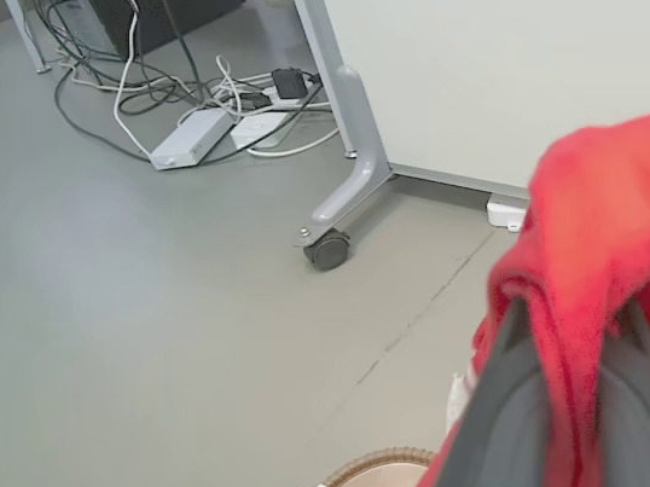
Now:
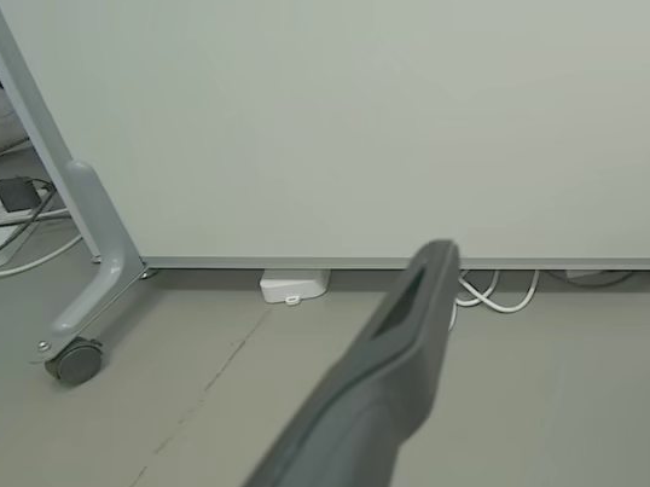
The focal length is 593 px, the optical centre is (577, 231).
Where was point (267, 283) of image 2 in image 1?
[493, 206]
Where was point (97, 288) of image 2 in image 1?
[351, 185]
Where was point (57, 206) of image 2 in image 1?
[321, 99]
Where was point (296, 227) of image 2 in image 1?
[531, 160]
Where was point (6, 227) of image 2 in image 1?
[279, 113]
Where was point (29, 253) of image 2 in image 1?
[295, 139]
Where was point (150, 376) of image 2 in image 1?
[385, 276]
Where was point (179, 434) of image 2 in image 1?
[405, 338]
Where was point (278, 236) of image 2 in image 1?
[512, 165]
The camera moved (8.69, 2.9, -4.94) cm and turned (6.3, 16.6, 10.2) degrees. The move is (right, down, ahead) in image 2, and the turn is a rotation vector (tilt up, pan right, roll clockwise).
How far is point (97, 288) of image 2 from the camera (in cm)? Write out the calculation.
Match in image 1: (351, 185)
Lens distortion: too large to triangulate
Estimated depth ≈ 82.2 cm
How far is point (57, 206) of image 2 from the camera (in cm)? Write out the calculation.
Match in image 1: (321, 99)
Lens distortion: too large to triangulate
Estimated depth ≈ 114.8 cm
